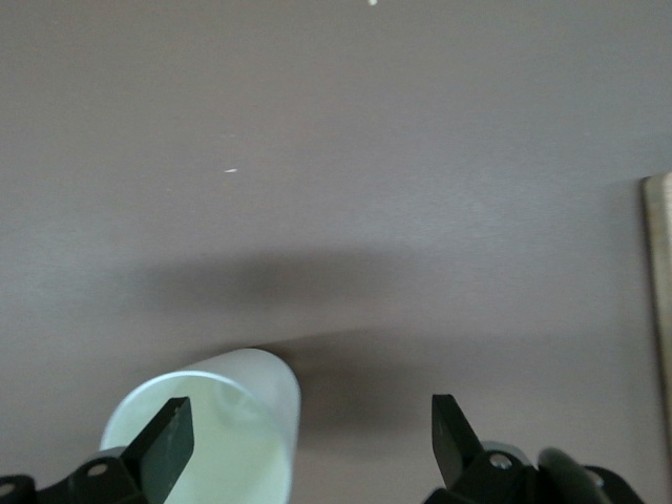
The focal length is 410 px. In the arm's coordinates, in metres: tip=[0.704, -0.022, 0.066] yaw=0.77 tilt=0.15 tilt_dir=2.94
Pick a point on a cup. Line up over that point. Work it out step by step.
Cup: pixel (236, 443)
Going straight down, the gripper lands at: (328, 359)
Offset right in the image ~ -0.049 m
Offset up in the image ~ -0.042 m
Image right, in the arm's axes = (cos(yaw), sin(yaw)) = (cos(0.77), sin(0.77)) = (0.718, 0.696)
Image up, in the arm's axes = (-sin(yaw), cos(yaw)) = (-0.696, 0.718)
Move = offset right * image right + offset up * image up = -0.049 * (0.718, 0.696) + (-0.042) * (-0.696, 0.718) = (-0.006, -0.064) m
Target = tip + move = (0.704, -0.022) + (-0.006, -0.064) = (0.698, -0.086) m
Length of the move = sqrt((-0.006)**2 + (-0.064)**2) = 0.064 m
Lined up to begin with (within 0.02 m)? 0.064 >= 0.02, so no
